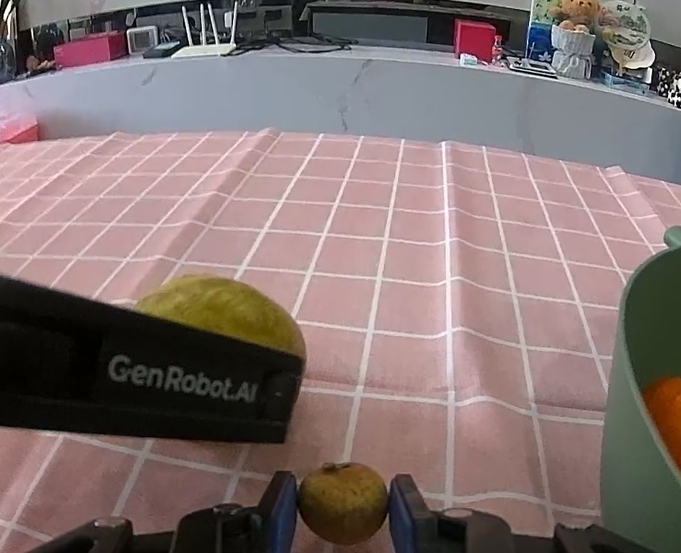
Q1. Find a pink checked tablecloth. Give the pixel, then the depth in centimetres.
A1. (x=425, y=304), 27.9 centimeters

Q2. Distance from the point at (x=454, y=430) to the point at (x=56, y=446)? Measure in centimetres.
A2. 16.2

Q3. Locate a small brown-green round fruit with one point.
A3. (x=343, y=502)

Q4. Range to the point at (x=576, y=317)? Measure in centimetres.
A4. 27.1

